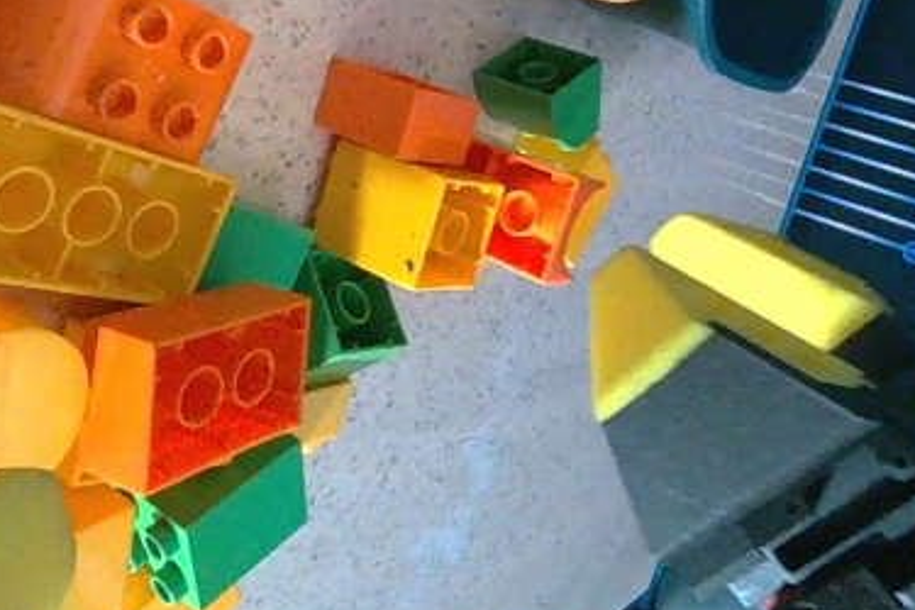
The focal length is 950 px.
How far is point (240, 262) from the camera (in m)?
0.23
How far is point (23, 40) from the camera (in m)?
0.17
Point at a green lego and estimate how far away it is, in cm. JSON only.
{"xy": [203, 533], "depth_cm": 23.0}
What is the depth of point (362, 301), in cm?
27.7
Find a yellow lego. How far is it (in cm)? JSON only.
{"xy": [35, 203], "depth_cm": 17.7}
